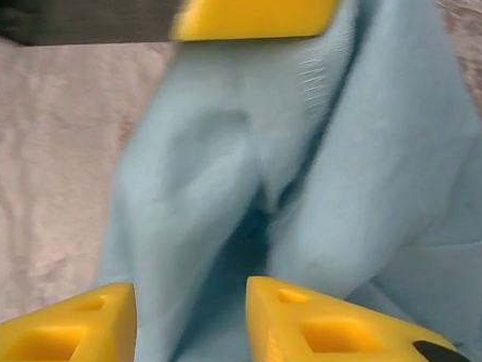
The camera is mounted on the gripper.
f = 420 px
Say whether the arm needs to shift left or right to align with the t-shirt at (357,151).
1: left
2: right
2: right
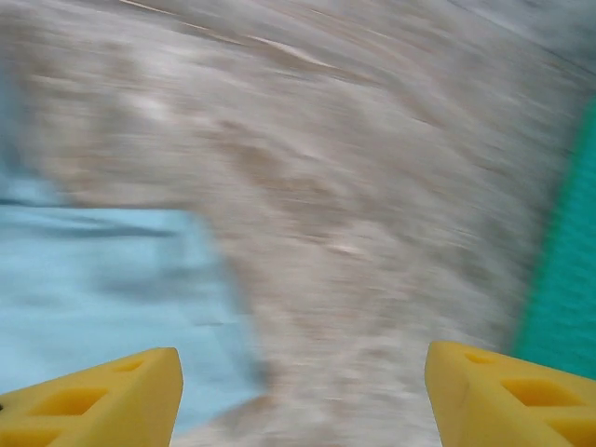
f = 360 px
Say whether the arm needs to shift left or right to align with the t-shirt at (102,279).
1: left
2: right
1: left
